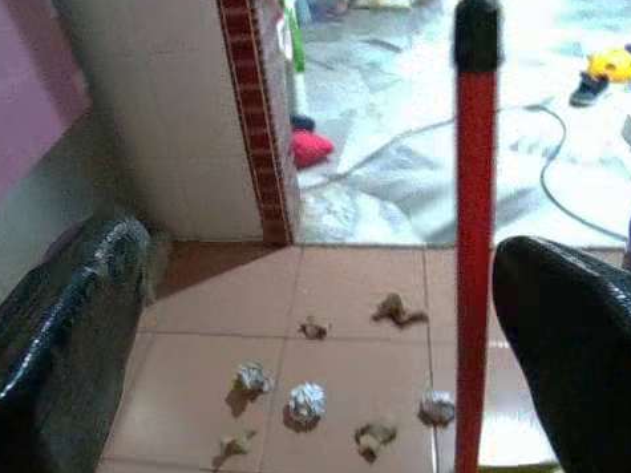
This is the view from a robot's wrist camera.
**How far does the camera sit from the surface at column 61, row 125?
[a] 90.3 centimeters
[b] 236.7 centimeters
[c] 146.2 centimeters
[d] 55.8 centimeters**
[a] 90.3 centimeters

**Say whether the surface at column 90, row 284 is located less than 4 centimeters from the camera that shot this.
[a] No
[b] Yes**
[a] No

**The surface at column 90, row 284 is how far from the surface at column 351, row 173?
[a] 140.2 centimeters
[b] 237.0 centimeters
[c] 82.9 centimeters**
[a] 140.2 centimeters

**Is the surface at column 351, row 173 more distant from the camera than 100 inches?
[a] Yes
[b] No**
[b] No

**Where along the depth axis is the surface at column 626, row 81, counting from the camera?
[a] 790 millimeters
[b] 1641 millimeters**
[b] 1641 millimeters

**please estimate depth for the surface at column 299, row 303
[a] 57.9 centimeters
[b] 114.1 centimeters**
[b] 114.1 centimeters

